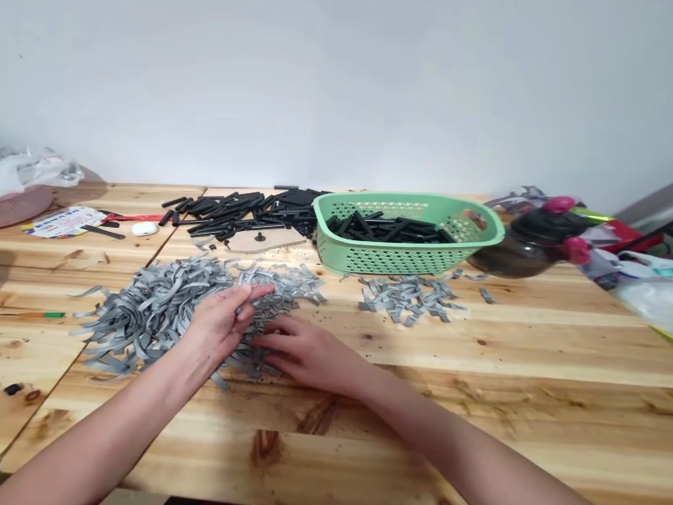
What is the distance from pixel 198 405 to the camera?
0.260 meters

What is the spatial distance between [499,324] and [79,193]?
1.033m

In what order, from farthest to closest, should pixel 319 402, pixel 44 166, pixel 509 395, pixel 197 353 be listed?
pixel 44 166 > pixel 509 395 > pixel 319 402 > pixel 197 353

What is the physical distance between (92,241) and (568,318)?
0.863 meters

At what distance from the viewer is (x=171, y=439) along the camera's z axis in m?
0.229

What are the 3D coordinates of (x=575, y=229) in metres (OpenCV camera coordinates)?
(0.331, -0.043, 0.484)

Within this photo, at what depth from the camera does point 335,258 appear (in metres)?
0.457

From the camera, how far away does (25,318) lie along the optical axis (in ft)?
0.937

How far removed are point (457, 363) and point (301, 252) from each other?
1.050 feet

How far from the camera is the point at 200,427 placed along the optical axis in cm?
24.4

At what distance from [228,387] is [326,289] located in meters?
0.233

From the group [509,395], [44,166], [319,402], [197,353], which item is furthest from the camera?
[44,166]

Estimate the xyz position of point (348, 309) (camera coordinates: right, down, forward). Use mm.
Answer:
(14, 117, 422)

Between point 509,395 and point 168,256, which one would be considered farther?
point 168,256

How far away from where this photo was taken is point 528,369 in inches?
15.86

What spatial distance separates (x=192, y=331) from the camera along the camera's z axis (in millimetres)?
245

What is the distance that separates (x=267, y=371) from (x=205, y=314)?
0.129m

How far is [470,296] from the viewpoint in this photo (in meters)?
0.499

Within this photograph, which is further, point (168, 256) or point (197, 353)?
point (168, 256)

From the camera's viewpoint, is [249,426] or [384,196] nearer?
[249,426]

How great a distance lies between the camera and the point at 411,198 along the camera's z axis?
0.555 meters

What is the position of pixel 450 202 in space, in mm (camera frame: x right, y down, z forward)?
(196, -121, 551)

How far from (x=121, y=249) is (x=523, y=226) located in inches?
27.79
